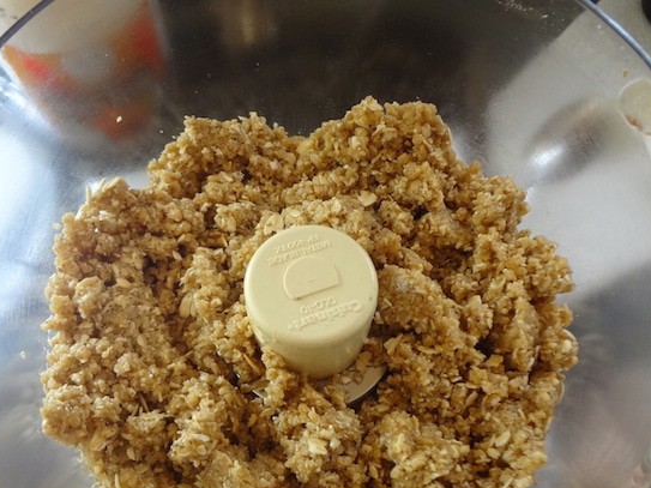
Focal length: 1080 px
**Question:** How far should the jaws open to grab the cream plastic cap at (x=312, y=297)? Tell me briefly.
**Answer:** Somewhere near 4.1 cm.

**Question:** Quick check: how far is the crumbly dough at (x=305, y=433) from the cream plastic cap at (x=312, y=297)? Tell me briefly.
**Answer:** The distance is about 4.2 cm.

